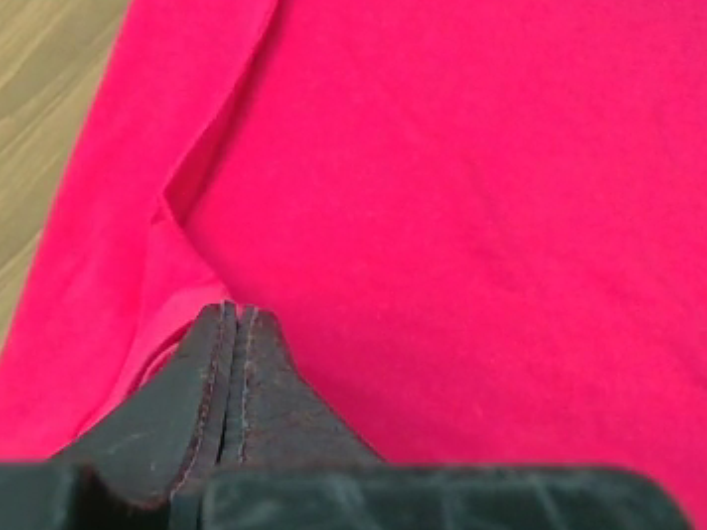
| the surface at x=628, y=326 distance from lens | 12 in |
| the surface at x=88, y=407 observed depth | 13 in |
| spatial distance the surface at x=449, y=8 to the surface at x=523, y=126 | 3 in |
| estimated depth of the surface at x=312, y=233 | 14 in |
